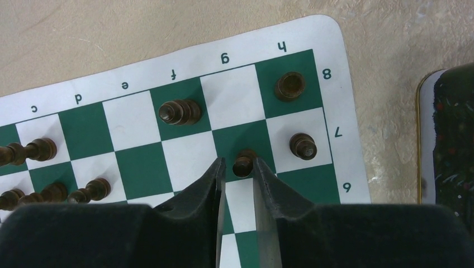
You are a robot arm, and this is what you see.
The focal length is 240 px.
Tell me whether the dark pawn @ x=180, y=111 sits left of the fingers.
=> Yes.
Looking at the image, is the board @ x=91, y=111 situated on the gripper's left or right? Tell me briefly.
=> Pretty sure it's left.
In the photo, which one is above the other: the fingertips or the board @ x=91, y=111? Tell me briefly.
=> The board @ x=91, y=111 appears above the fingertips in the photo.
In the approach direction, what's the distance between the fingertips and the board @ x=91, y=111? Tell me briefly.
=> The board @ x=91, y=111 is 4.2 cm ahead.
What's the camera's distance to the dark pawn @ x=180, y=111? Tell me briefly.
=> 13.2 cm or so.
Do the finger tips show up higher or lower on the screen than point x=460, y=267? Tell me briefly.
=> The finger tips are higher in the photo.
